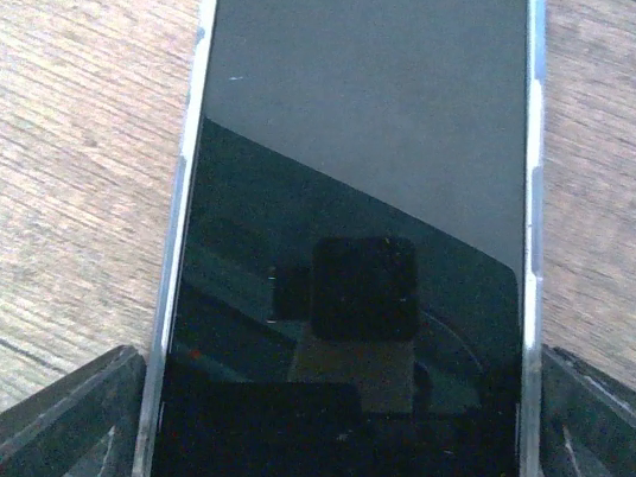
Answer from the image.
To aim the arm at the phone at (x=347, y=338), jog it 0cm to the right and 1cm up.
